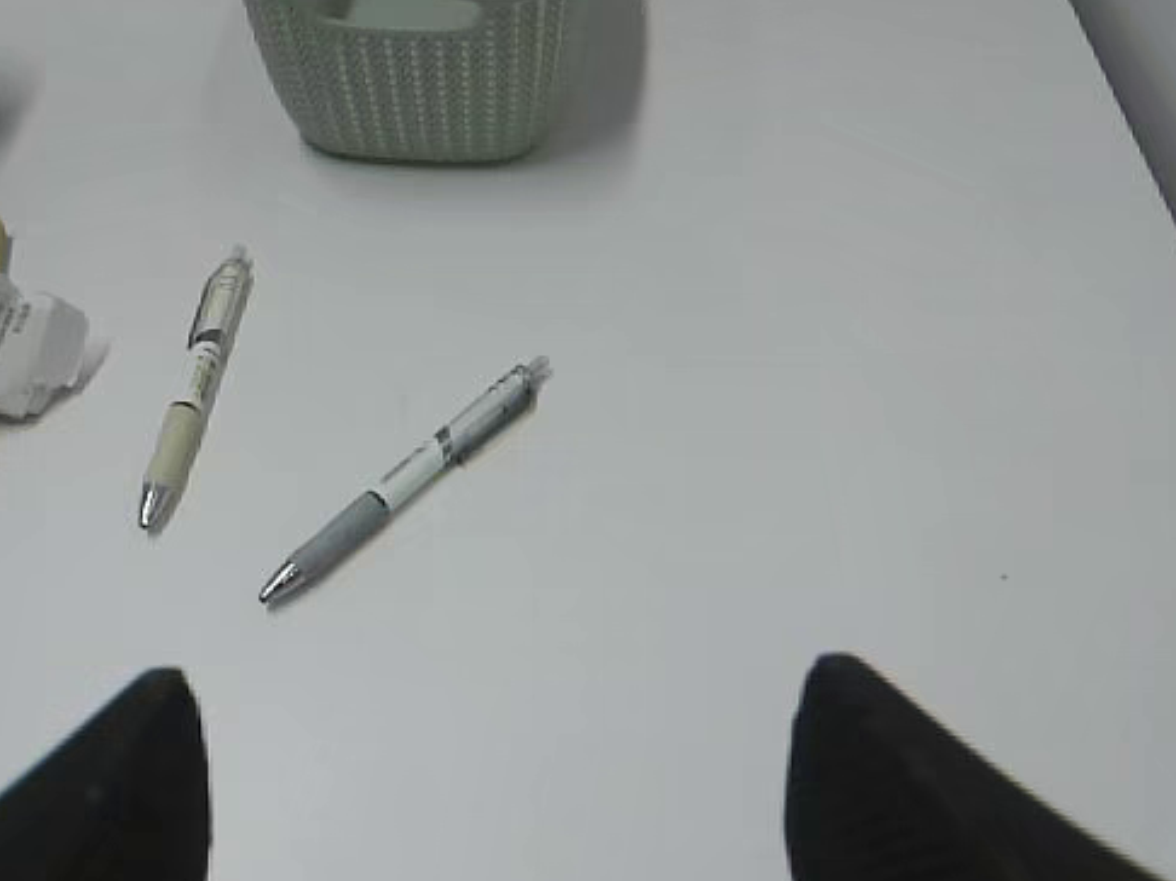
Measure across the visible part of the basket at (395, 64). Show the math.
Real size ≈ 13.1 cm
Edge pixels: (267, 65), (577, 65)
Size in the image = 577 - 267 = 310 px
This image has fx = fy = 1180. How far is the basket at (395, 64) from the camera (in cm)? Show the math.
Distance from the camera = focal length · real size / size in the image = 1180 · 13.1 / 310 = 49.9 cm
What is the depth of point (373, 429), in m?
0.44
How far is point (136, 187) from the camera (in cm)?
52.7
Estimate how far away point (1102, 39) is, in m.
0.60
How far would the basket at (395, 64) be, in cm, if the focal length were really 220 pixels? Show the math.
Distance from the camera = focal length · real size / size in the image = 220 · 13.1 / 310 = 9.3 cm
